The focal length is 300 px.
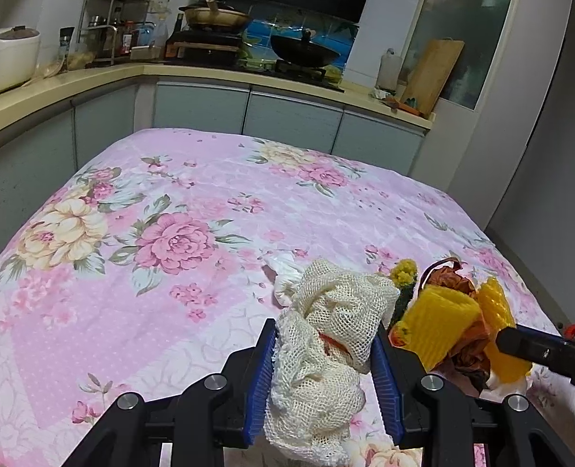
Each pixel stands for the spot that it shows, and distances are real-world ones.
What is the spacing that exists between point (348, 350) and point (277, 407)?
0.108ft

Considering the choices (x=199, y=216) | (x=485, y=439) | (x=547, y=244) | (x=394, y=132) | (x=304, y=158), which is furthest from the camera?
(x=547, y=244)

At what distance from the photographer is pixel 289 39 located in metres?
1.02

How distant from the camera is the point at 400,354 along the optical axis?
0.09 meters

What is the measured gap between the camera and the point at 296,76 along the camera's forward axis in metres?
1.14

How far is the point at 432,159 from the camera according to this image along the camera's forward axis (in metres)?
1.08

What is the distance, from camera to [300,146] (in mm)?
1127

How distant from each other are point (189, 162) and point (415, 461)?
41.5 cm

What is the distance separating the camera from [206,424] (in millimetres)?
60

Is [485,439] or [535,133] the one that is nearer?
[485,439]

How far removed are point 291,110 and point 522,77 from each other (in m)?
0.90

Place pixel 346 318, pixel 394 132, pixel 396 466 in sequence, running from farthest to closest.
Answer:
1. pixel 394 132
2. pixel 396 466
3. pixel 346 318

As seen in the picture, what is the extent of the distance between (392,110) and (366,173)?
28.41 inches

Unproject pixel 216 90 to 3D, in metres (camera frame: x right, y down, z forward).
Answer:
(-0.269, -0.525, 0.974)

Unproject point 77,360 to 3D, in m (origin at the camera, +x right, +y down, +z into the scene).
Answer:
(-0.138, 0.076, 0.141)

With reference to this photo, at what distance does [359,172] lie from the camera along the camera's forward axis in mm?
507

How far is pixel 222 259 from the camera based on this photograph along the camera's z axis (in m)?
0.25

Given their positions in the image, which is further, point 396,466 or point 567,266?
point 567,266

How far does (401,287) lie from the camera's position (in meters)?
0.18

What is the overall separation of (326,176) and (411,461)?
39.7 centimetres

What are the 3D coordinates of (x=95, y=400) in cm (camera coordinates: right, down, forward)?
(-11.6, 9.2, 12.4)

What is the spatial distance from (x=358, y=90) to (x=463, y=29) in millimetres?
684

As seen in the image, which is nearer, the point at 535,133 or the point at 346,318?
the point at 346,318
